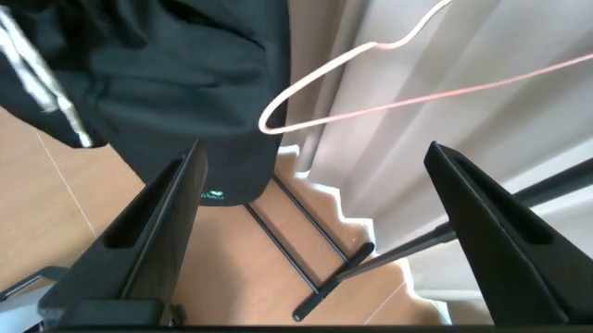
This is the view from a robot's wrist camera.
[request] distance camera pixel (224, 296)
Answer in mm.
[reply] 1045 millimetres
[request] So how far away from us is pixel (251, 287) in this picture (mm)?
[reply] 1069 millimetres
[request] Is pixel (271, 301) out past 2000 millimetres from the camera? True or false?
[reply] false
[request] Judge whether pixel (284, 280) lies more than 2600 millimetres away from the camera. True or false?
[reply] false
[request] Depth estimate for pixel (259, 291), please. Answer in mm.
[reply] 1064 millimetres
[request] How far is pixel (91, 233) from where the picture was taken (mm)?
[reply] 1071 millimetres
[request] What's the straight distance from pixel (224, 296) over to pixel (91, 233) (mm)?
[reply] 538 millimetres
